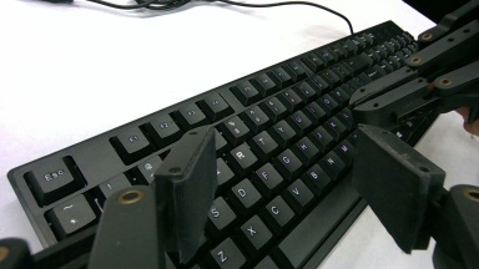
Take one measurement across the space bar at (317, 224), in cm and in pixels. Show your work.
Real size ≈ 1.6 cm
Edges: (308, 216), (328, 235)
Size in pixels = √((328 − 308)² + (235 − 216)²) = 28 px
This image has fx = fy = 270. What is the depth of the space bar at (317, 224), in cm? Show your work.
Distance from the camera = focal length × real size ÷ size in pixels = 270 × 1.6 ÷ 28 = 15.4 cm
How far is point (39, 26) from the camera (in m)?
0.201
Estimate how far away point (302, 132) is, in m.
0.194
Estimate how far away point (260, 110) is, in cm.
19.0
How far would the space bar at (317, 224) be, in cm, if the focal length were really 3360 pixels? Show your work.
Distance from the camera = focal length × real size ÷ size in pixels = 3360 × 1.6 ÷ 28 = 192.0 cm
